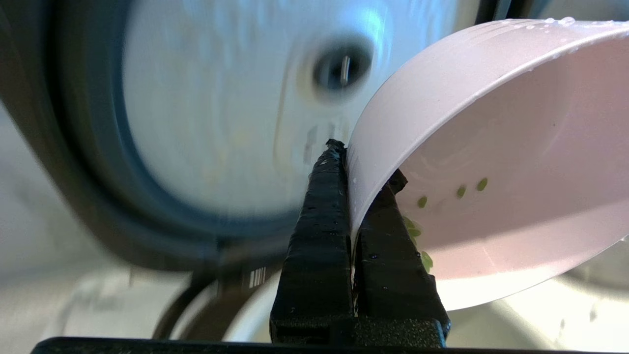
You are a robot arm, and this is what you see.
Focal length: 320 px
Estimate how far the spot at (x=582, y=208) lies from the spot at (x=62, y=256) in the physical scene. 20.6 in.
Compute the depth of the spot at (x=31, y=309) in camera coordinates. 14.9 in.
Let me know the depth of the spot at (x=479, y=298). 6.5 in.
Where along the depth axis is the spot at (x=379, y=125), counting from the camera? 4.2 in.
